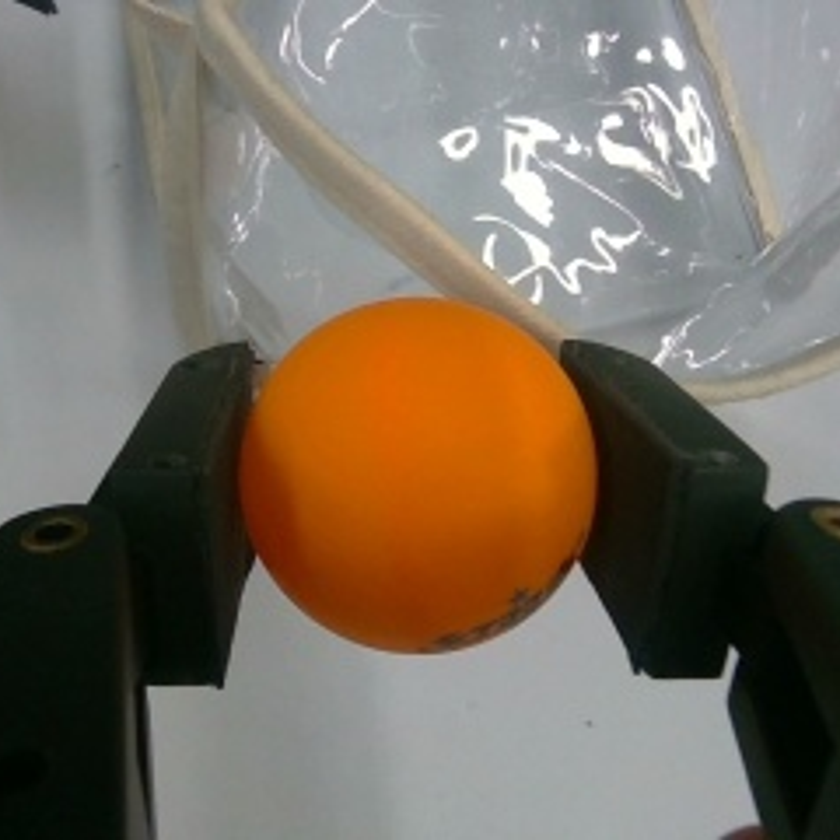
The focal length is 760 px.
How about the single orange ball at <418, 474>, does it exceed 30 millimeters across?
yes
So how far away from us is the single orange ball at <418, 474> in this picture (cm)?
8.4
